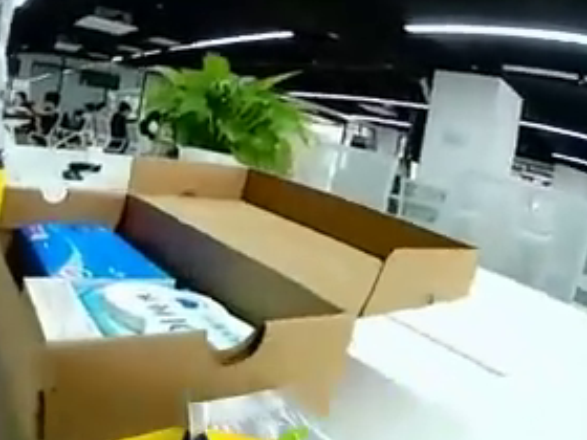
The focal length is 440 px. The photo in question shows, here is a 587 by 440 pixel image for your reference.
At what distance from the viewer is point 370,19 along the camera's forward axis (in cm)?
440.2

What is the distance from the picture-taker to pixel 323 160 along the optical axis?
2245 millimetres

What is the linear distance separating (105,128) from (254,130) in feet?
14.274

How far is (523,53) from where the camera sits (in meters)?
4.282

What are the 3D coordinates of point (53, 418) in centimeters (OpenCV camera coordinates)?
(-7.7, 6.7, 12.0)

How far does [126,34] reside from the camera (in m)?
4.836

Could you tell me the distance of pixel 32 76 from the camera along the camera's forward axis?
14.509ft

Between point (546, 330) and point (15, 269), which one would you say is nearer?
point (15, 269)

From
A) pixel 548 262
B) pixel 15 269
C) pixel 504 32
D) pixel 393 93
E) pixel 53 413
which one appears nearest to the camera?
pixel 53 413

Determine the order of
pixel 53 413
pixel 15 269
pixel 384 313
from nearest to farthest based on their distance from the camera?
pixel 53 413, pixel 384 313, pixel 15 269

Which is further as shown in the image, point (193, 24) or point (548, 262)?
point (193, 24)

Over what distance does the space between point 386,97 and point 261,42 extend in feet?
5.732

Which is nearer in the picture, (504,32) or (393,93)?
(504,32)

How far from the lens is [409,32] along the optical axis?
14.691 ft

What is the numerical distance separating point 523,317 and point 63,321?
0.715 meters

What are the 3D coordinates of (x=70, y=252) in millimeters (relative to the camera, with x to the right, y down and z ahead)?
(-169, 25, 305)

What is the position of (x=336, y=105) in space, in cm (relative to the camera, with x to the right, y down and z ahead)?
(58.8, -143.8, 551.2)

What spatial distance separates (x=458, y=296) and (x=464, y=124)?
18.397 feet

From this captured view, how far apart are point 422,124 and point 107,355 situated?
19.318ft

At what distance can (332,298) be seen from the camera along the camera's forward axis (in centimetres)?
24.1

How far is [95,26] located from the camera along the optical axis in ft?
14.962

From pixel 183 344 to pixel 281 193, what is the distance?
0.344 metres

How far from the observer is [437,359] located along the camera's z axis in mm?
423
